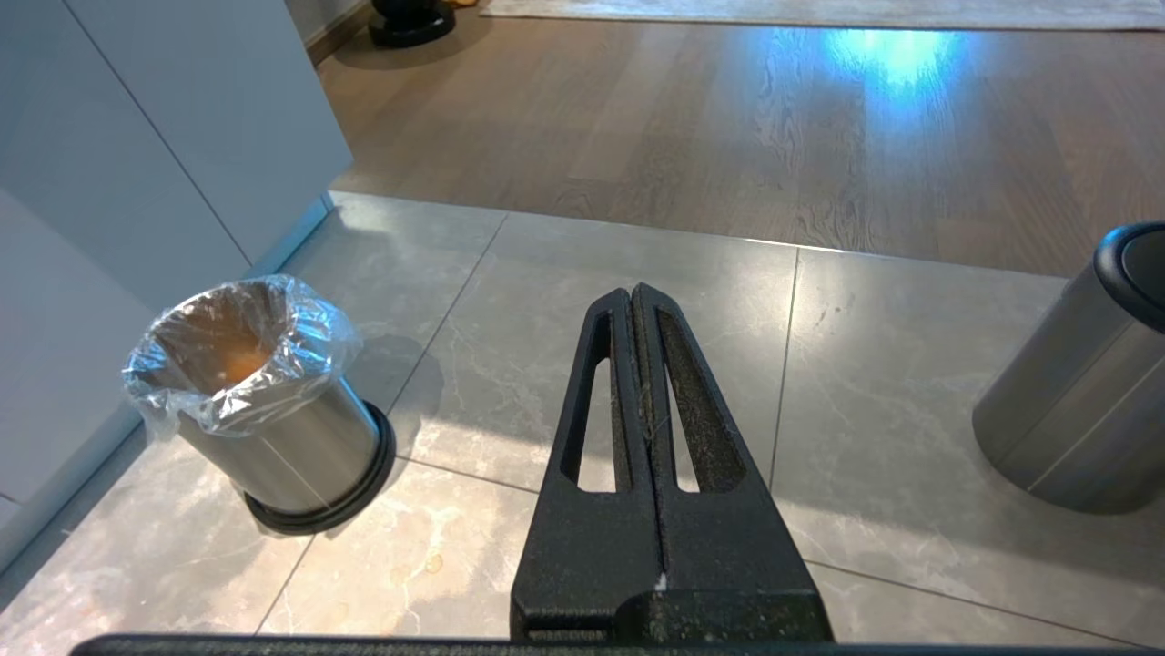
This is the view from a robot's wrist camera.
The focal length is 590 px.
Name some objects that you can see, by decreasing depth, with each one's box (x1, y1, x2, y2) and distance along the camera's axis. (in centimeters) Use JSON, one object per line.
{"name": "white cabinet", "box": [66, 0, 351, 262], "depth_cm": 93.2}
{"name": "black round base", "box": [245, 401, 396, 536], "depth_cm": 85.8}
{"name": "metal trash can", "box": [123, 275, 395, 534], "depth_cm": 78.4}
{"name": "clear plastic bag", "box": [123, 274, 362, 438], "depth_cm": 77.0}
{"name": "white cabinet", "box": [0, 0, 246, 310], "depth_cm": 75.3}
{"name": "metal trash can", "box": [972, 223, 1165, 513], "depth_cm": 65.8}

